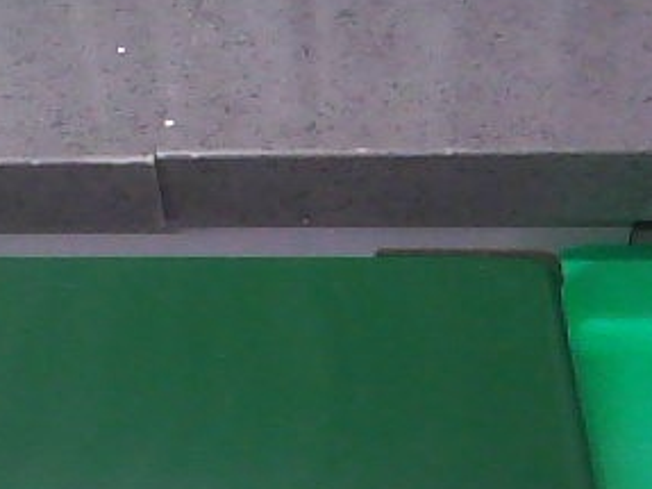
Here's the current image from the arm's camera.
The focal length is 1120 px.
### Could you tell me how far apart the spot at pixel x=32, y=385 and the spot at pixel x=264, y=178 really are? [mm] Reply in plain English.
The vector from the spot at pixel x=32, y=385 to the spot at pixel x=264, y=178 has a length of 154 mm.

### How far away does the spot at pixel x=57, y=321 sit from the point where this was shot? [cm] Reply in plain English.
In this image, the depth of the spot at pixel x=57, y=321 is roughly 45.8 cm.

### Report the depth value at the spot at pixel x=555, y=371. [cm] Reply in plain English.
In camera coordinates, the spot at pixel x=555, y=371 has a depth of 42.7 cm.

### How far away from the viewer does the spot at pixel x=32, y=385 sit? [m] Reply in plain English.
The spot at pixel x=32, y=385 lies at roughly 0.429 m from the camera.

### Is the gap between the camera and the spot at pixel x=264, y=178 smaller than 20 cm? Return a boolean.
False

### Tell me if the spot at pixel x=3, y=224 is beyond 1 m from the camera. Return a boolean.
False

